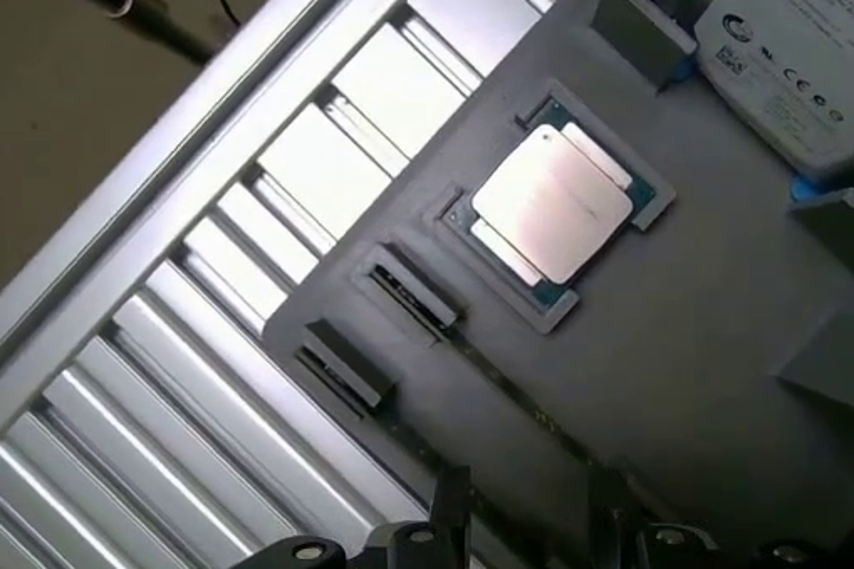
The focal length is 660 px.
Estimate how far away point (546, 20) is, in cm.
22.8
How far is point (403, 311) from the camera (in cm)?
21.0
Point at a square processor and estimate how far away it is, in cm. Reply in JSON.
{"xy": [549, 198], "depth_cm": 21.5}
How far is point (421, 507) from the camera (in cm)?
24.4
